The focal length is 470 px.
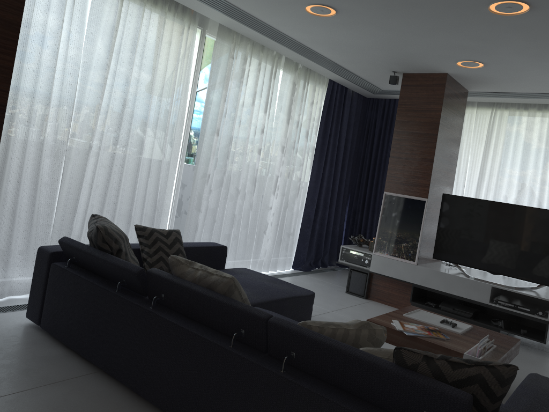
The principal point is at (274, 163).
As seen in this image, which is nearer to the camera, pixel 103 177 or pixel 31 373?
pixel 31 373

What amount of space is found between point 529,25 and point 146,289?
314 cm

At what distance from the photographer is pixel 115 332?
2.47 meters

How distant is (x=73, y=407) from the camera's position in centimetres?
217

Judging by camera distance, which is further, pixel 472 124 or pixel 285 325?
pixel 472 124

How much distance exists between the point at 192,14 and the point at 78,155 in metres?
1.66

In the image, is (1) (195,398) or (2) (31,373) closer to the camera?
(1) (195,398)

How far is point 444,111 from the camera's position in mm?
5066

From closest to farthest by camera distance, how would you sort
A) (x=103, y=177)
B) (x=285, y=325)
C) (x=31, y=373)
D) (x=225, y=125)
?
(x=285, y=325), (x=31, y=373), (x=103, y=177), (x=225, y=125)

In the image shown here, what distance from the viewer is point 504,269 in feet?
15.1

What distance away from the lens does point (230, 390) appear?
197cm

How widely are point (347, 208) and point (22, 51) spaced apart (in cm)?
500

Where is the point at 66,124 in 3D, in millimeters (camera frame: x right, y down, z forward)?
(-1583, -301, 3608)

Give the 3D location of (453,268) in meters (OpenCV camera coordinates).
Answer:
(1.95, 1.14, 5.16)

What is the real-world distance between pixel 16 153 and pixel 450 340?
3.21 m

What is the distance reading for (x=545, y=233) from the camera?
14.5ft

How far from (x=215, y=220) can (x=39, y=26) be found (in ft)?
7.94

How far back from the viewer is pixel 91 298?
2.63 metres

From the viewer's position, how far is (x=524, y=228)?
454 centimetres

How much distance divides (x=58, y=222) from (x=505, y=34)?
375 cm

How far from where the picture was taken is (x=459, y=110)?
215 inches

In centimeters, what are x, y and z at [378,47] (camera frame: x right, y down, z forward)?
(99, -111, 452)

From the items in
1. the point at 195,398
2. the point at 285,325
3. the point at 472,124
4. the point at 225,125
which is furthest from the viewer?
the point at 472,124
